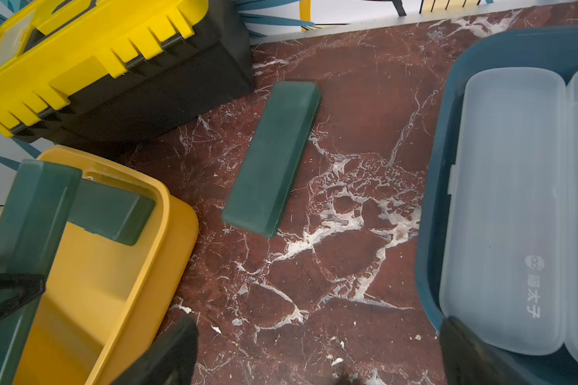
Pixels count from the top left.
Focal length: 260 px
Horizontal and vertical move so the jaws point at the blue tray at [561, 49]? Correction is 0.204 meters right and 0.082 meters up.
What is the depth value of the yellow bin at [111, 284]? It's roughly 0.373 meters from the lens.
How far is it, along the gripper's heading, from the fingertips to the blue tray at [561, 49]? 0.180 meters or so.
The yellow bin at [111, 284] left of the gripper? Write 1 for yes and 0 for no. 1
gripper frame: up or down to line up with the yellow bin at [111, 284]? Move down.
